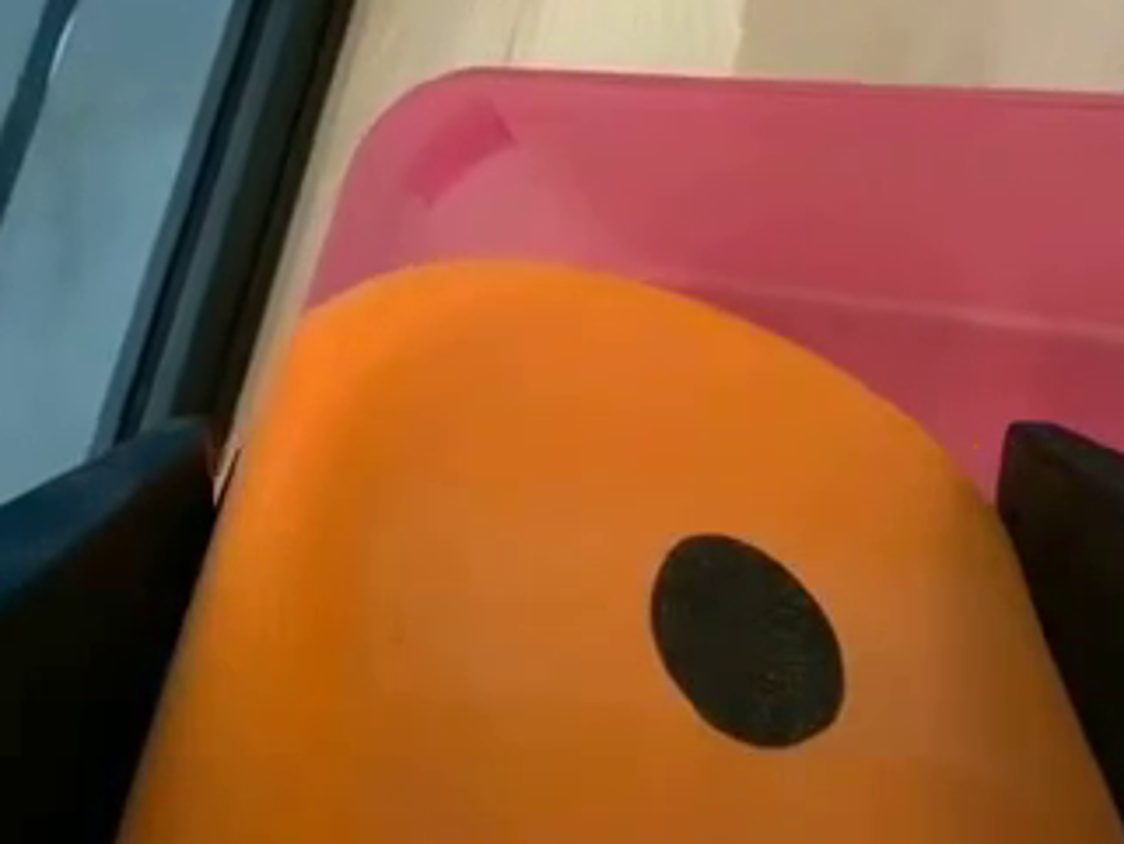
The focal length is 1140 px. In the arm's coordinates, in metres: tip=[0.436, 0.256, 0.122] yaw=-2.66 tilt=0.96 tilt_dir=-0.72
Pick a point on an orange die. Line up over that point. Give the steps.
Orange die: at (572, 600)
Where the gripper would land: (584, 474)
Offset right in the picture ≈ 0.007 m
Offset up in the picture ≈ -0.017 m
Picture right, in the arm's axes = (cos(yaw), sin(yaw)) = (cos(-2.66), sin(-2.66)) = (-0.886, -0.463)
Picture up, in the arm's axes = (-sin(yaw), cos(yaw)) = (0.463, -0.886)
Move = offset right × picture right + offset up × picture up = 0.007 × (-0.886, -0.463) + (-0.017) × (0.463, -0.886) = (-0.014, 0.012) m
Goal = tip + move = (0.436, 0.256) + (-0.014, 0.012) = (0.422, 0.268) m
Length of the move = √((-0.014)² + 0.012²) = 0.018 m
Already lined up (within 0.02 m)? 0.018 < 0.02, so yes
